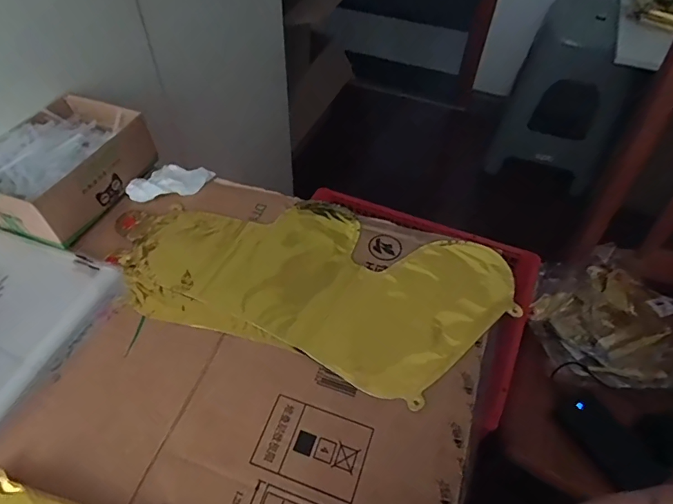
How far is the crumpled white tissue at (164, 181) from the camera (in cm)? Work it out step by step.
Opposite edges: (125, 189), (215, 175)
Real span: about 11.4 cm
Span in pixels = sqrt((215 - 125)^2 + (189 - 175)^2) = 91 px
Focal length: about 460 px
Distance from the camera = focal length * real span / span in pixels = 460 * 11.4 / 91 = 57.6 cm
